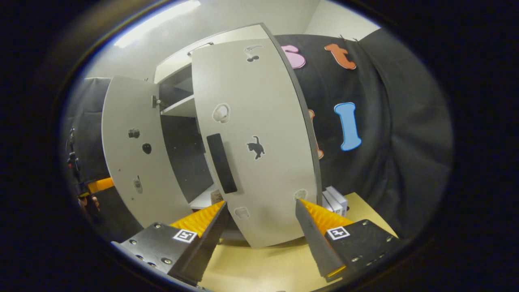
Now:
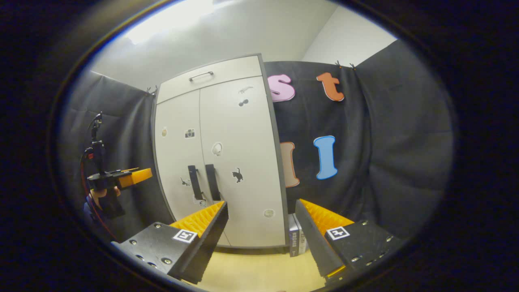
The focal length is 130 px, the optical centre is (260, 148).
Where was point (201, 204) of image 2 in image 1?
[215, 191]
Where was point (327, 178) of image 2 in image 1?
[352, 149]
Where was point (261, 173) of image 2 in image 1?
[287, 142]
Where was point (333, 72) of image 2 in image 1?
[339, 44]
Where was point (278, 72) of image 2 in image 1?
[283, 44]
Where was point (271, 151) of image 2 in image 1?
[297, 114]
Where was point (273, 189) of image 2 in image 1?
[304, 163]
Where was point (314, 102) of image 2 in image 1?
[327, 70]
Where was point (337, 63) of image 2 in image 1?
[341, 37]
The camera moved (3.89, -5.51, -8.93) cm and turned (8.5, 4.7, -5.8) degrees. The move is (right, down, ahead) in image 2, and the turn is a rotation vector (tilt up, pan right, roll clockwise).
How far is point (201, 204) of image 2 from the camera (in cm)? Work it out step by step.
In image 1: (215, 191)
Lens distortion: too large to triangulate
Estimated depth ≈ 44.3 cm
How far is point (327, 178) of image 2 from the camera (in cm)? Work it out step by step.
In image 1: (352, 149)
Lens distortion: too large to triangulate
Estimated depth ≈ 73.6 cm
